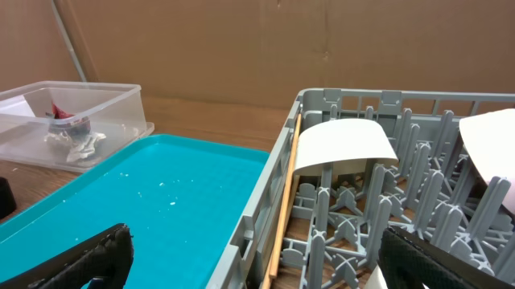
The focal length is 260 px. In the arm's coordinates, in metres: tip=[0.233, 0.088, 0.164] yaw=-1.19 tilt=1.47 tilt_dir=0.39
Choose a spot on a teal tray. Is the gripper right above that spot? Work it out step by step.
Teal tray: pixel (170, 188)
Spot straight below the gripper: below the picture
Offset right in the picture: about -0.143 m
Offset up in the picture: about 0.245 m
Picture right, in the arm's axes = (cos(yaw), sin(yaw)) = (cos(-1.19), sin(-1.19)) = (0.372, -0.928)
Picture up, in the arm's axes = (-sin(yaw), cos(yaw)) = (0.928, 0.372)
Move = offset right * picture right + offset up * picture up = -0.143 * (0.372, -0.928) + 0.245 * (0.928, 0.372) = (0.174, 0.224) m
Target = tip + move = (0.233, 0.088) + (0.174, 0.224) = (0.407, 0.312) m
Length of the move = sqrt(0.174^2 + 0.224^2) = 0.284 m
Lined up (within 0.02 m)? 0.284 >= 0.02, so no
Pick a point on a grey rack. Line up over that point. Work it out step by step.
Grey rack: pixel (442, 224)
Spot straight below the gripper: below the picture
Offset right in the picture: about 0.150 m
Offset up in the picture: about 0.090 m
Picture right, in the arm's axes = (cos(yaw), sin(yaw)) = (cos(-1.19), sin(-1.19)) = (0.372, -0.928)
Picture up, in the arm's axes = (-sin(yaw), cos(yaw)) = (0.928, 0.372)
Move = offset right * picture right + offset up * picture up = 0.150 * (0.372, -0.928) + 0.090 * (0.928, 0.372) = (0.139, -0.106) m
Target = tip + move = (0.233, 0.088) + (0.139, -0.106) = (0.372, -0.018) m
Length of the move = sqrt(0.139^2 + (-0.106)^2) = 0.175 m
Lined up already (within 0.02 m)? 0.175 >= 0.02, so no
